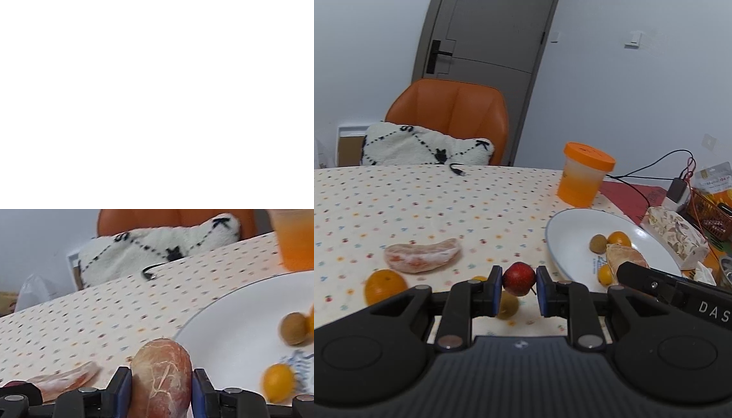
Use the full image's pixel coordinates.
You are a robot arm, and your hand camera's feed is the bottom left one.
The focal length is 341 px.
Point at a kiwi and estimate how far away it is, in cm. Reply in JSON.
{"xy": [294, 328], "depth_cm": 25.4}
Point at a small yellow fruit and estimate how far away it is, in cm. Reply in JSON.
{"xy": [279, 381], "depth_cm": 21.0}
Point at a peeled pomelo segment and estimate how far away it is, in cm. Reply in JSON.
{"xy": [157, 405], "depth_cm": 11.4}
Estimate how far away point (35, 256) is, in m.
1.793
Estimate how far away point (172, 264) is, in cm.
54.3
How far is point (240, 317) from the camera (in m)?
0.294
